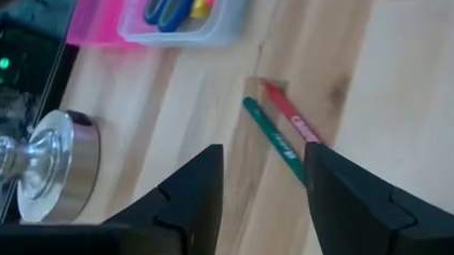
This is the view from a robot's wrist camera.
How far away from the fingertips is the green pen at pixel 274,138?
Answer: 5.0 in
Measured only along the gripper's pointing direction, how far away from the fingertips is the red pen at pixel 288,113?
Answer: 4.7 in
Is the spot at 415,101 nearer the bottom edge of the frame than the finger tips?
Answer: no
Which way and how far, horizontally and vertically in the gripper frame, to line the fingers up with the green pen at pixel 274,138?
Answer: 0.6 in right; 1.9 in down
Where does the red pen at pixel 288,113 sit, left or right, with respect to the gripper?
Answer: right
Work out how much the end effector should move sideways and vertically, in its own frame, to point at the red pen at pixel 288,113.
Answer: 1.0 in right; 1.3 in down
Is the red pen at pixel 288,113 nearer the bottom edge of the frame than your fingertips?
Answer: no
